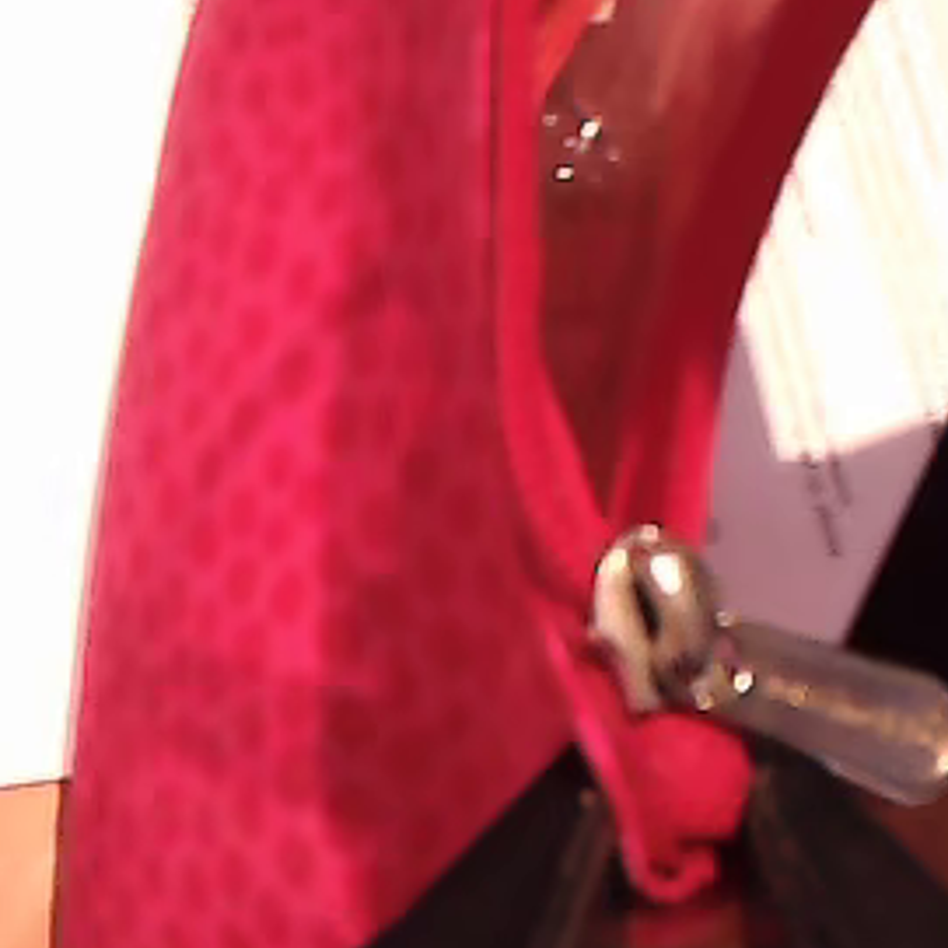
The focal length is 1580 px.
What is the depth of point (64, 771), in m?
0.224
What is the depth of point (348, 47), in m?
0.144
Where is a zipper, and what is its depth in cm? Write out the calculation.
Pixel: (690, 634)
Opposite edges: (596, 593), (947, 782)
Span in the image = sqrt((947 - 596)^2 + (782 - 593)^2) = 399 px
Real span ≈ 3.0 cm
Depth = focal length * real span / span in the image = 1580 * 3.0 / 399 = 11.9 cm
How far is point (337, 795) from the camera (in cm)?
15.3
